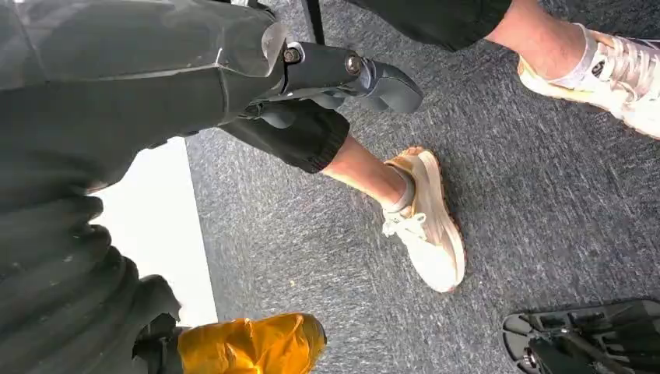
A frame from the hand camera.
Q1. Where along the depth axis is the surface at <624, 98>, counting from the camera?
A1. Somewhere near 13.5 inches.

Q2. Would the surface at <347, 232> be more than 21 inches from the camera in this shot?
A2. Yes

Q3. Tell me which of the surface at <349, 264> and the surface at <445, 78> sits nearer to the lens.
A3. Closer: the surface at <445, 78>

Q4. Could you estimate how far the surface at <180, 258> is from the camera?
A4. The camera is 44.0 inches from the surface at <180, 258>.

Q5. Could you estimate how far the surface at <272, 188> is from the camera?
A5. Looks like 36.1 inches.

Q6. the depth at the surface at <130, 202>?
A6. That's 40.8 inches.

Q7. How distant is the surface at <272, 188> from the surface at <347, 232>?
A7. roughly 11.1 inches

